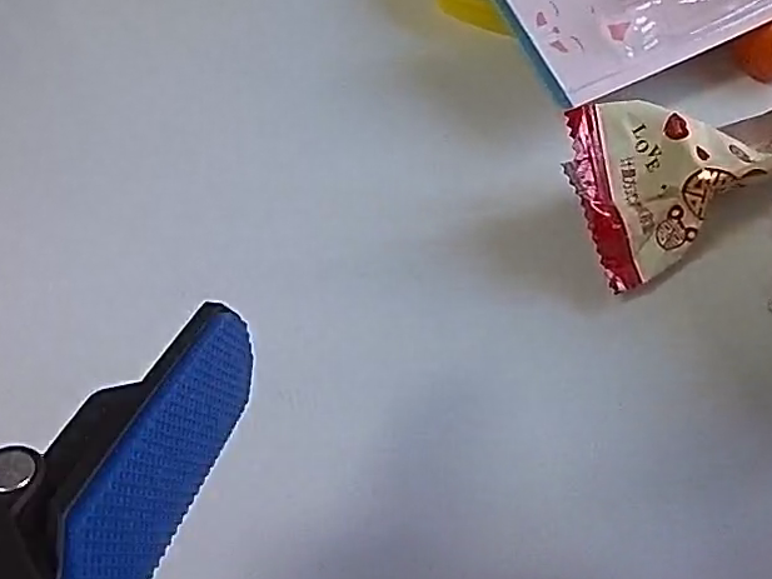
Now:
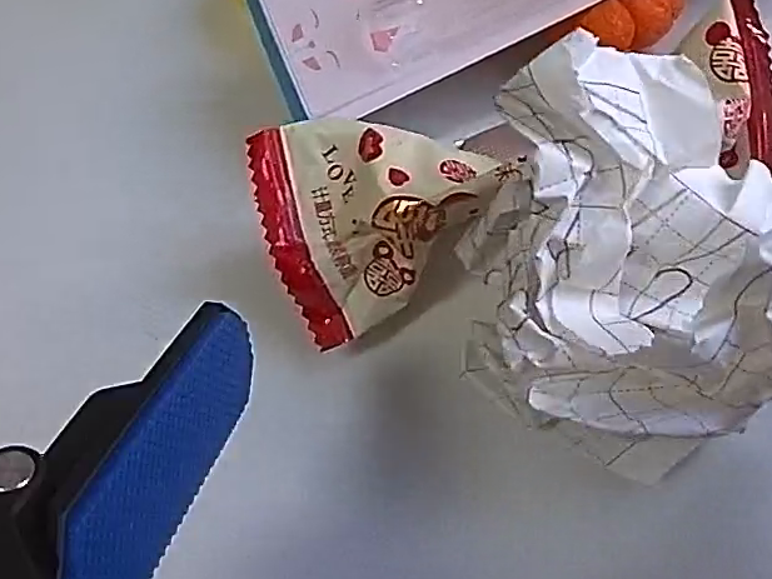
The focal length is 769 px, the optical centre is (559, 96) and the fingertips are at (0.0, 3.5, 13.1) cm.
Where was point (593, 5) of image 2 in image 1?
out of view
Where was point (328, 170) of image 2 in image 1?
[635, 144]
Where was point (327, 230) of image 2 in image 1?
[629, 193]
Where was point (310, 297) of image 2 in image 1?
[615, 248]
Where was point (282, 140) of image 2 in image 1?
[596, 116]
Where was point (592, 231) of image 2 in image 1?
out of view
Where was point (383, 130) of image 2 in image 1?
[684, 115]
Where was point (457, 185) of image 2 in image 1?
[748, 163]
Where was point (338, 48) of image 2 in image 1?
[580, 35]
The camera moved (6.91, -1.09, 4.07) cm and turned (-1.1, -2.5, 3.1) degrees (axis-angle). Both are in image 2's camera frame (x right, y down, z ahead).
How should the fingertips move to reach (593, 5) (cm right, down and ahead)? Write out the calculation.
In image 1: out of view, so can't triangulate
Depth by eye ~ 19.0 cm
Right of the camera = (x - centre x) * depth / focal length = (593 - 559) * 19.0 / 769 = 0.8 cm
Down from the camera = (y - centre y) * depth / focal length = (5 - 96) * 19.0 / 769 = -2.2 cm
Offset = (right, down, depth) - fingertips = (0.8, -2.2, 19.0) - (0.0, 3.5, 13.1) = (0.8, -5.7, 5.9) cm
If I closed now, would that point be between the fingertips? no
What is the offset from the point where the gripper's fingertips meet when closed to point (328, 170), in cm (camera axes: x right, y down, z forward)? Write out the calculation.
In image 1: (635, 144)
Lens distortion: small
Corrected for the turn = (635, 144) rotated by (1.1, 2.5, -3.1) degrees = (671, 124)
Shift in x = 671 - 328 = 343 px
Pixels from centre = 671 - 559 = 112 px
Depth = (focal length * move right - pixels from centre * move ahead) / shift = (769 * 6.91 - 112 * 4.07) / 343 = (5313.79 - 455.84) / 343 = 4857.95 / 343 = 14.2 cm
Right of the camera ~ -4.4 cm
Down from the camera ~ 1.4 cm
Offset = (right, down, depth) - fingertips = (-4.4, 1.4, 14.2) - (0.0, 3.5, 13.1) = (-4.4, -2.1, 1.1) cm
If I closed now, would that point be between the fingertips? no
